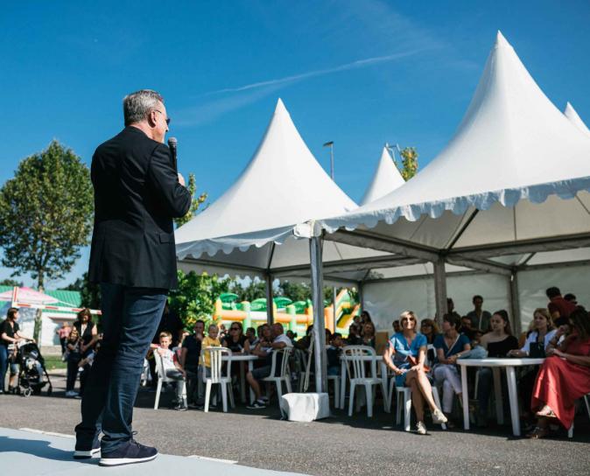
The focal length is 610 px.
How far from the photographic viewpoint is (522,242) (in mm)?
11547

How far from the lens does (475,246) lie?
38.9 feet

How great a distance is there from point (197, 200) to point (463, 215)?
47.3ft

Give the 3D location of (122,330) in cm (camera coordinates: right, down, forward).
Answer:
(-74, 40, 264)

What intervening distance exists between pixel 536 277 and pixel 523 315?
963 millimetres

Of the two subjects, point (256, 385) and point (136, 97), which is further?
point (256, 385)

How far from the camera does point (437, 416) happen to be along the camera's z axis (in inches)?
240

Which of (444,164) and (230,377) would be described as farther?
(230,377)

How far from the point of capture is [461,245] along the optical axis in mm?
11945

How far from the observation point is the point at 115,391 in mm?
2590

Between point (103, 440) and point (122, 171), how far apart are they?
3.78ft

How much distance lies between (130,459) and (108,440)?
0.41ft

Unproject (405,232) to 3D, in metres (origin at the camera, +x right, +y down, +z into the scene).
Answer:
(1.90, -0.10, 10.49)

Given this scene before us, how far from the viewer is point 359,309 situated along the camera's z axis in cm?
1802

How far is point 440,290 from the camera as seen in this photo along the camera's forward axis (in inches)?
470

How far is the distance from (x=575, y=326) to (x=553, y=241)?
5881 millimetres

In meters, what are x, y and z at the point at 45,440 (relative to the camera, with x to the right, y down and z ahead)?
(-1.28, 1.04, 3.12)

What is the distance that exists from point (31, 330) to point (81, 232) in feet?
19.1

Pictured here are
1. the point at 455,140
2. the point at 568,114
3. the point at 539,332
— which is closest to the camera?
the point at 539,332

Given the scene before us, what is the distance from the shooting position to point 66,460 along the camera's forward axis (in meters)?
2.62

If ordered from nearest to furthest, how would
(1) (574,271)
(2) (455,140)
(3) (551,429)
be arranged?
(3) (551,429), (2) (455,140), (1) (574,271)

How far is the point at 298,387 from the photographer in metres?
9.70

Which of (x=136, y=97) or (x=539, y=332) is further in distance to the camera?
(x=539, y=332)
